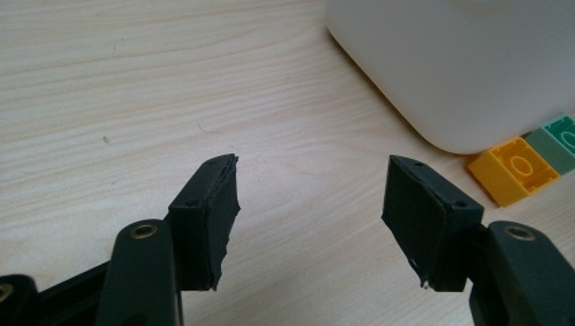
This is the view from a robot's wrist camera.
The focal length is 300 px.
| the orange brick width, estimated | 4 cm. |
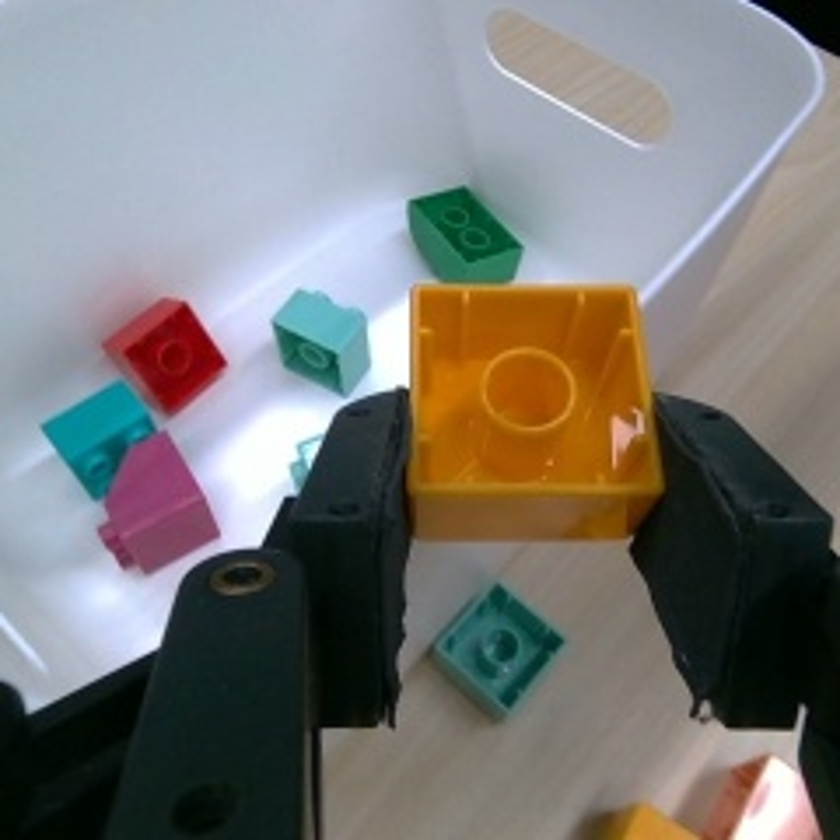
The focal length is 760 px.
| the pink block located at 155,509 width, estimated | 3 cm. |
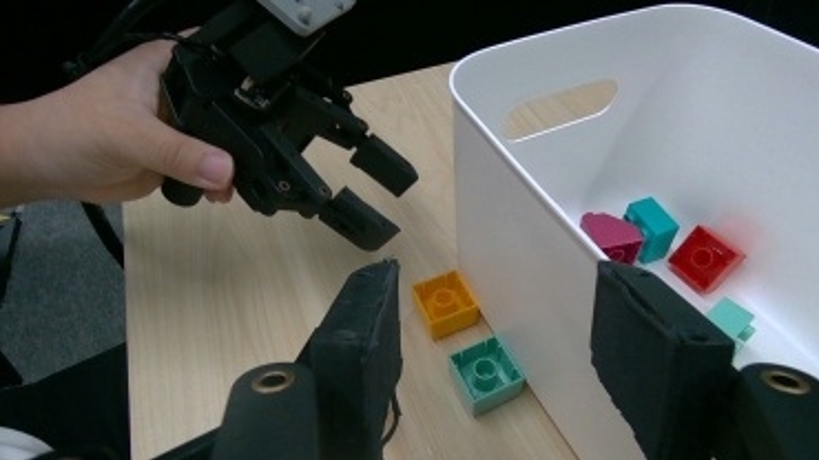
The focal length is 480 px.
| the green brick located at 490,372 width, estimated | 3 cm. |
